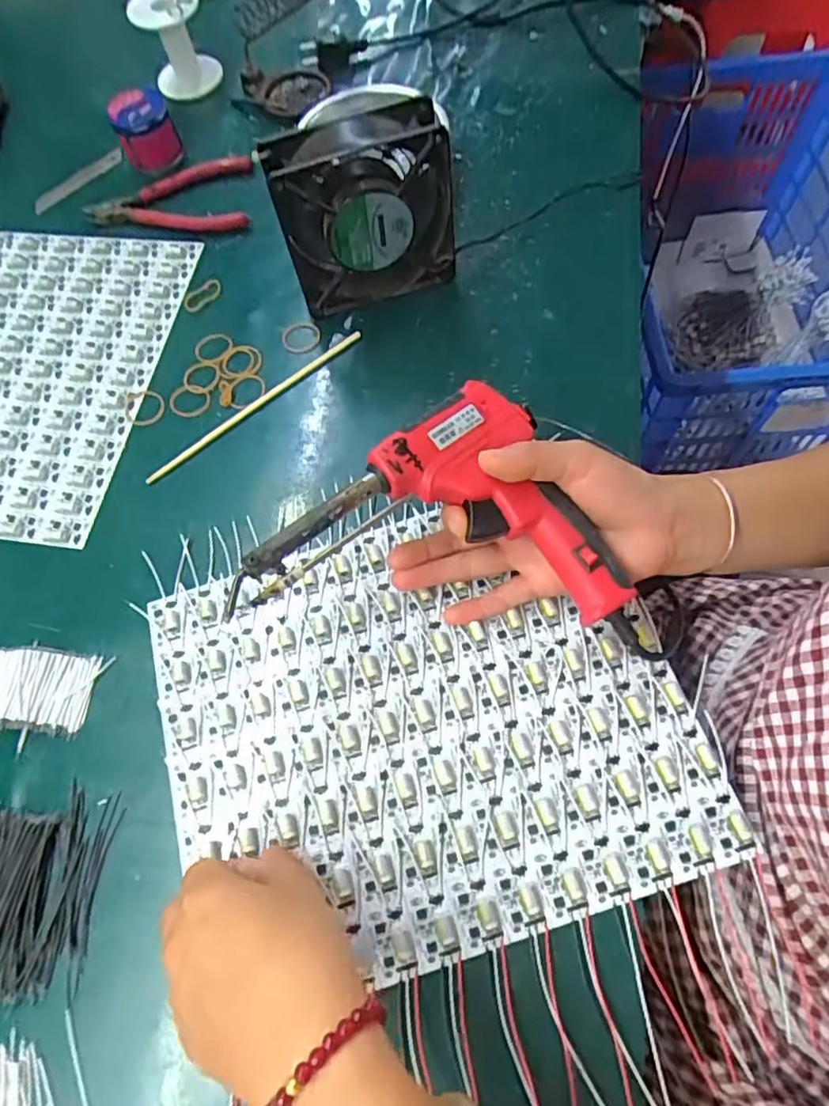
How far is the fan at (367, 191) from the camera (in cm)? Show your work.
Opposite edges: (342, 92), (404, 295)
Actual span ≈ 15.7 cm
Apparent span = sqrt((404 - 342)^2 + (295 - 92)^2) = 212 px
Focal length ≈ 630 px
Distance = focal length * actual span / apparent span = 630 * 15.7 / 212 = 46.7 cm
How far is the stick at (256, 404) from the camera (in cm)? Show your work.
Opposite edges: (146, 483), (360, 333)
Actual span ≈ 19.4 cm
Apparent span = sqrt((360 - 146)^2 + (483 - 333)^2) = 261 px
Distance = focal length * actual span / apparent span = 630 * 19.4 / 261 = 46.8 cm
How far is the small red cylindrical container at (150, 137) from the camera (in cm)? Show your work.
Opposite edges: (128, 89), (162, 173)
Actual span ≈ 8.6 cm
Apparent span = sqrt((162 - 128)^2 + (173 - 89)^2) = 91 px
Distance = focal length * actual span / apparent span = 630 * 8.6 / 91 = 59.5 cm
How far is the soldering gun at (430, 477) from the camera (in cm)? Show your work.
Opposite edges: (233, 579), (683, 623)
Actual span ≈ 24.9 cm
Apparent span = sqrt((683 - 233)^2 + (623 - 579)^2) = 452 px
Distance = focal length * actual span / apparent span = 630 * 24.9 / 452 = 34.7 cm
